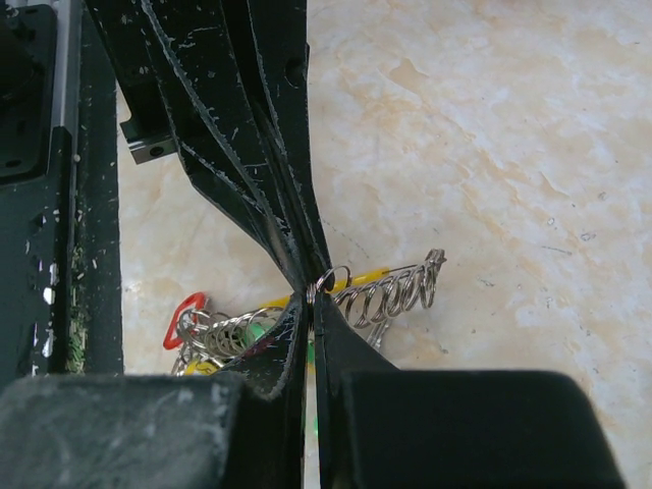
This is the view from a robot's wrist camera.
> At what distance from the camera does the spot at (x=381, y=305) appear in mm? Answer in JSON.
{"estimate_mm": 239}
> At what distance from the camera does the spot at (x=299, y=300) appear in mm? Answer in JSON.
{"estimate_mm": 134}
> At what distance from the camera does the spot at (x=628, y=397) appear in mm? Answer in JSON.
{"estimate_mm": 223}
